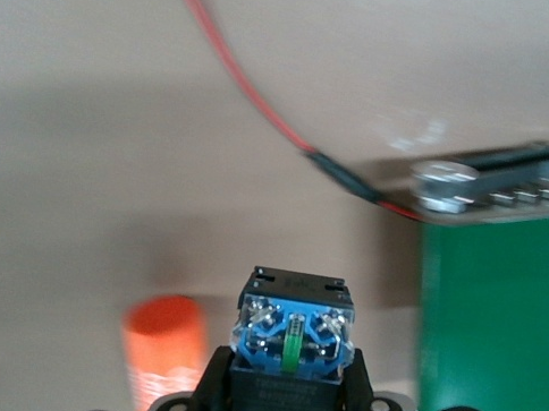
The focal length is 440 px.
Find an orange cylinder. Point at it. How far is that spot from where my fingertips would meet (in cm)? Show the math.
Where the fingertips would meet: at (290, 371), depth ≈ 16.4 cm
Orange cylinder: at (163, 327), depth ≈ 27.1 cm
Forward = object depth - fingertip depth = 27.1 - 16.4 = 10.7 cm
Right of the fingertips ≈ -8.5 cm
Down from the fingertips ≈ 1.4 cm
Distance = √(forward² + right² + down²) = √(10.7² + (-8.5)² + 1.4²) = 13.7 cm
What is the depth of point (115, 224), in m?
0.28
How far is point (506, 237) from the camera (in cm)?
24.1
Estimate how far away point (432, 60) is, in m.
0.27
